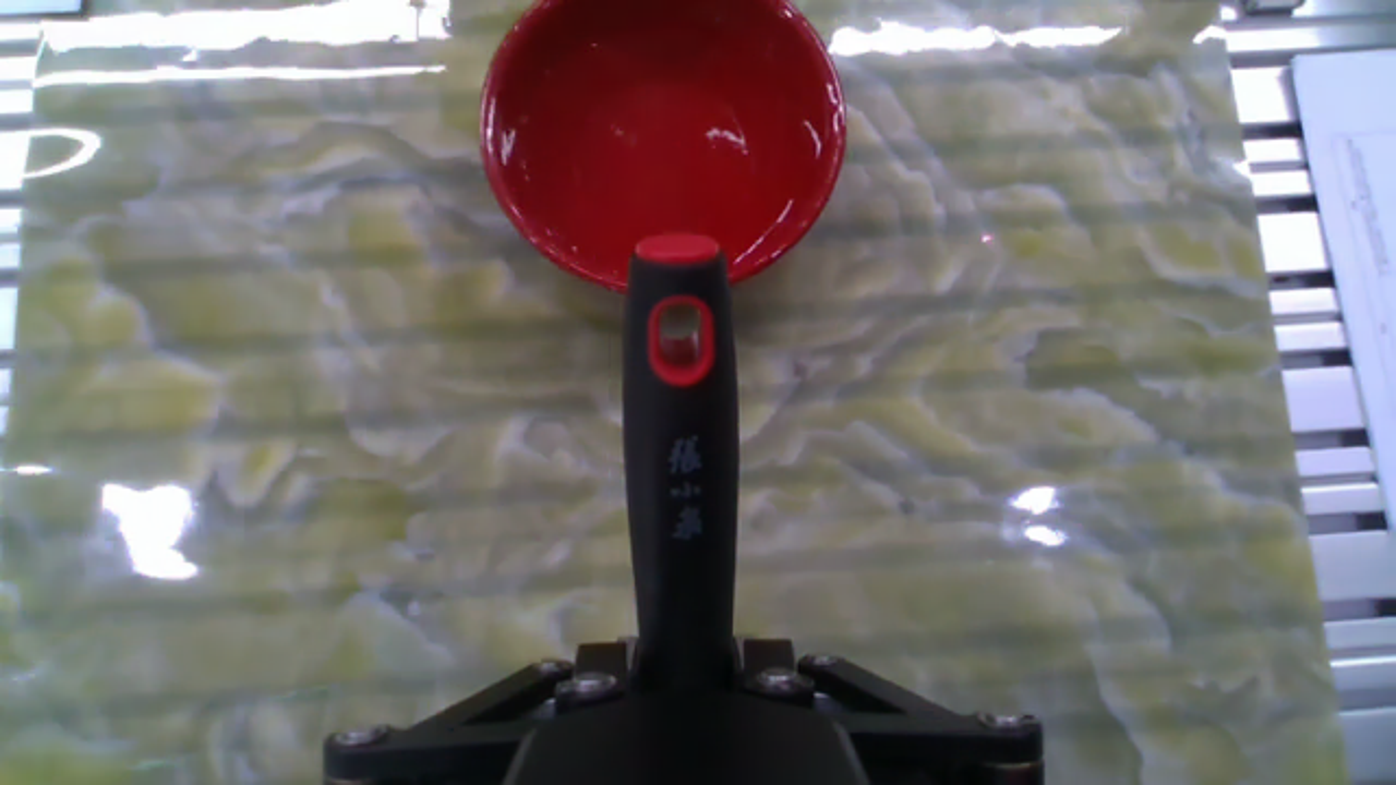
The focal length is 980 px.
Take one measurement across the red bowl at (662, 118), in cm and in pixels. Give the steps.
Real size ≈ 16.1 cm
Edge pixels: (483, 146), (845, 146)
Size in pixels = 845 − 483 = 362 px
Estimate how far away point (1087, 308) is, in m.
0.484
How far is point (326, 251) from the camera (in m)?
0.477
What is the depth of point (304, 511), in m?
0.453
